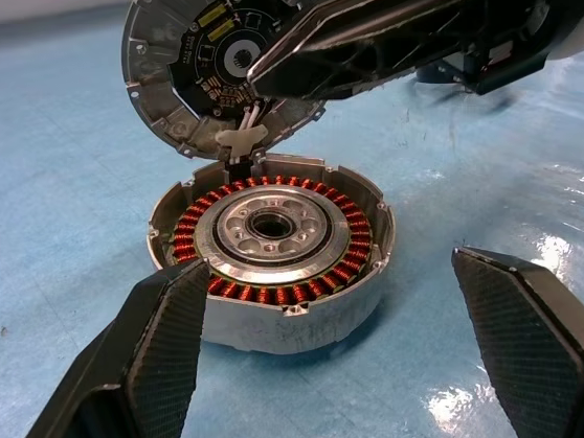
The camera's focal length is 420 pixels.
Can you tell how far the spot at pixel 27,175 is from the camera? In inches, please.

9.1 inches

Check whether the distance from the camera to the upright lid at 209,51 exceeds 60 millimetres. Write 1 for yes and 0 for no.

1

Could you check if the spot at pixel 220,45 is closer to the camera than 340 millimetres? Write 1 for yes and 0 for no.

1

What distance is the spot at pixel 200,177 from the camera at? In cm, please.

17.7 centimetres

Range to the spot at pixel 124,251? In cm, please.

18.6 centimetres

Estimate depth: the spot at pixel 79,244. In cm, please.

18.9 centimetres

